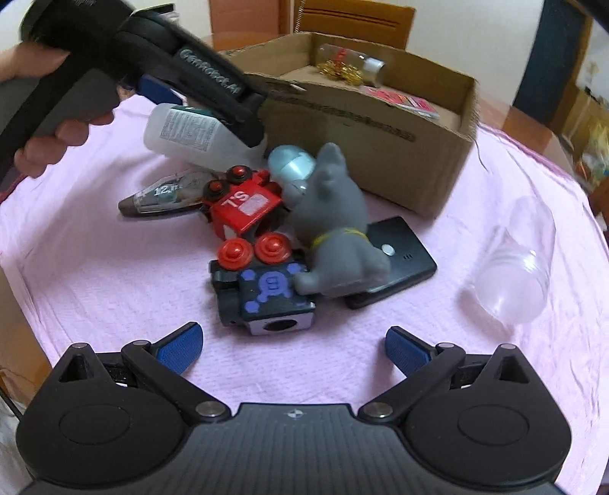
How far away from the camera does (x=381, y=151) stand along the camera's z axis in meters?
0.174

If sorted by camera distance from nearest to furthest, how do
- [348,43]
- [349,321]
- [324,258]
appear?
[324,258] < [349,321] < [348,43]

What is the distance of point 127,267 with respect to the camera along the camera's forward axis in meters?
0.172

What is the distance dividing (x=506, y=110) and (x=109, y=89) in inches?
25.15

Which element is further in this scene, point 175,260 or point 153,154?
point 153,154

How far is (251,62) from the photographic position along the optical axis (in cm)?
26.9

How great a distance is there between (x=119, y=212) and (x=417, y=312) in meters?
0.236

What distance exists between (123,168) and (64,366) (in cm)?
23.6

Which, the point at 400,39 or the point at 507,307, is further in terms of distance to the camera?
the point at 400,39

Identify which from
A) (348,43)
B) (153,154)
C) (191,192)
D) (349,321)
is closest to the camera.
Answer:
(349,321)

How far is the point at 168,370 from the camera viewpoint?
72 mm

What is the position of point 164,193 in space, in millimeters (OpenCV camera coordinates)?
(-101, -52, 199)

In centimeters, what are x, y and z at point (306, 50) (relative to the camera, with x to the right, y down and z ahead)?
(1.7, -31.4, 33.5)

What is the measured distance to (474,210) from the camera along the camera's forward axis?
210 mm

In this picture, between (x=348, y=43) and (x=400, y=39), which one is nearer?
(x=348, y=43)

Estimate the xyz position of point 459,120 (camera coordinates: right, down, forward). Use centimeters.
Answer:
(21.2, -18.1, 28.7)

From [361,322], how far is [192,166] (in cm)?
19.1

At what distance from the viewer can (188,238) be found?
7.33 inches

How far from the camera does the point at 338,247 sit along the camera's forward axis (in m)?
0.129

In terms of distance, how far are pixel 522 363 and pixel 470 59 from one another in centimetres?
214.7

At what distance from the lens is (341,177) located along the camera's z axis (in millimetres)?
134

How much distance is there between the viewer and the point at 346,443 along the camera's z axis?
46mm

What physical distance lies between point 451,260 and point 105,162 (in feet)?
1.123
